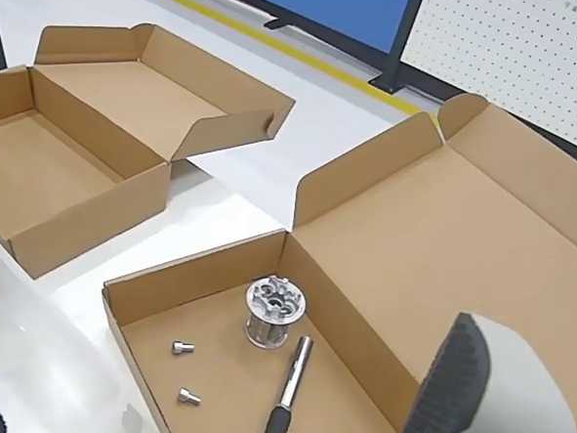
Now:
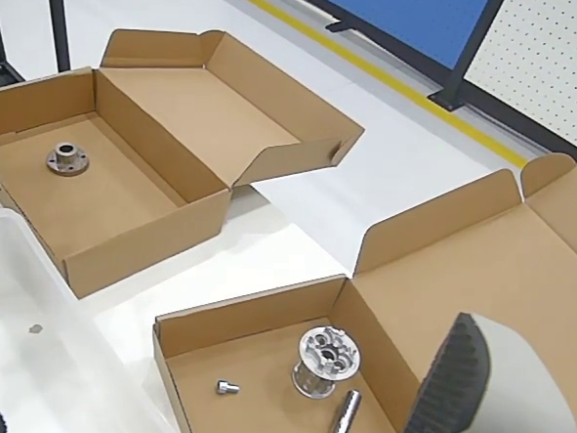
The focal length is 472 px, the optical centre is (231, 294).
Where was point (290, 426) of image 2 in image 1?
[247, 377]
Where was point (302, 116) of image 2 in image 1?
[234, 94]
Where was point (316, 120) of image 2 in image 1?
[248, 96]
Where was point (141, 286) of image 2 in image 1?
[92, 263]
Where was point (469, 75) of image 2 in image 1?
[405, 57]
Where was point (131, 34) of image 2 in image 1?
[62, 30]
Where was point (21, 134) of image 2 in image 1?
out of view
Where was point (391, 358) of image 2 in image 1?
[334, 298]
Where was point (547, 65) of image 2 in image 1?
[477, 39]
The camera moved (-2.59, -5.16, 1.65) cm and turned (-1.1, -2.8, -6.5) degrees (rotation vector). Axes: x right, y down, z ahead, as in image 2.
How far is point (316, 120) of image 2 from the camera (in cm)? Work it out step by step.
Same point in image 1: (248, 96)
Lens distortion: small
Without the rotation = (248, 96) rotated by (1.1, 2.8, 6.5) degrees = (294, 89)
Parallax in y = 89 - 120 = -31 px
Pixels from centre = 89 - 294 = -205 px
Depth = (focal length * move down - pixels from centre * move ahead) / parallax = (472 * (-5.16) - (-205) * 1.65) / (-31) = (-2435.52 - (-338.25)) / (-31) = -2097.27 / (-31) = 67.7 cm
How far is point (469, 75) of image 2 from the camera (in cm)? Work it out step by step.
Same point in image 1: (405, 57)
Lens distortion: too large to triangulate
Estimated depth ~ 185.7 cm
